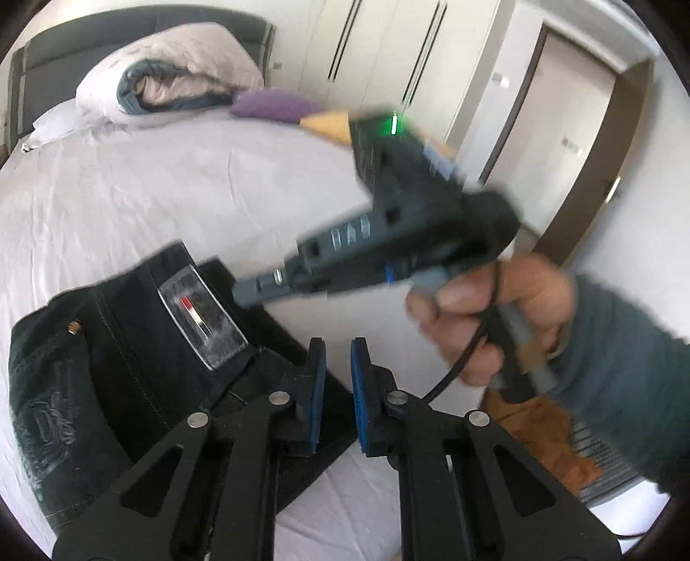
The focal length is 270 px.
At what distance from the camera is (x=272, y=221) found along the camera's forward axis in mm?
427

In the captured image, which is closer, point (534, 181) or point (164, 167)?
point (164, 167)

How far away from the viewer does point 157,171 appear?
1.535 feet

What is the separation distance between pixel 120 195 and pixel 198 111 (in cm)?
78.5

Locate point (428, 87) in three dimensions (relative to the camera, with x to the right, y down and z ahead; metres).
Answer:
(0.856, -1.790, 1.883)

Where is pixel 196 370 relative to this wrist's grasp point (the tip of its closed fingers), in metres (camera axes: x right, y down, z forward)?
(-0.124, 0.044, 0.074)

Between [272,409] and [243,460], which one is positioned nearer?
[243,460]

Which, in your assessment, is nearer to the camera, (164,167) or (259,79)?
(164,167)

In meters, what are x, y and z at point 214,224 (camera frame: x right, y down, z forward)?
(-0.190, -0.089, 0.380)

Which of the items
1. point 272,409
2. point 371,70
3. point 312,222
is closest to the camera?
point 272,409

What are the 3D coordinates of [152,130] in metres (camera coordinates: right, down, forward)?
(-0.658, -0.542, 0.674)

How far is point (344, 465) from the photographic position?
0.19m

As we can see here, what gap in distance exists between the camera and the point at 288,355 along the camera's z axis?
0.809 feet

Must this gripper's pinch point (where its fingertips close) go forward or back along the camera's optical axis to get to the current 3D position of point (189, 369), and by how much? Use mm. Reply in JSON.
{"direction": "forward", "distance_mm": 73}

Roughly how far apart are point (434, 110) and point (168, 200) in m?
2.47

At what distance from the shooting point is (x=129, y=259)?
0.28 meters

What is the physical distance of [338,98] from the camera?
2.39 metres

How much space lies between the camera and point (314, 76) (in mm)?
2336

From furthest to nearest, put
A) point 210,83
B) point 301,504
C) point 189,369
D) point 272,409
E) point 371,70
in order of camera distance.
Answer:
point 371,70 > point 210,83 > point 189,369 > point 301,504 > point 272,409

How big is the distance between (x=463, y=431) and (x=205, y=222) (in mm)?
423

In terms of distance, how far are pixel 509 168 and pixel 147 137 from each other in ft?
9.64

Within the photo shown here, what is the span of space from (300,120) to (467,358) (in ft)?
3.56

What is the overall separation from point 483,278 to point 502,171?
2.91 metres

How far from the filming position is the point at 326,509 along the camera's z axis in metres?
0.16

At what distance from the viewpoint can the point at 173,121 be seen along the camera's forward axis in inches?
29.43

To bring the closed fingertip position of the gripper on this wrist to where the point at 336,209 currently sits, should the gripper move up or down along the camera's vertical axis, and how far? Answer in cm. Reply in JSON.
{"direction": "up", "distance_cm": 17.5}

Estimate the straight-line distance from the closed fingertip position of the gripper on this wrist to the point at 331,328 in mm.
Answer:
165
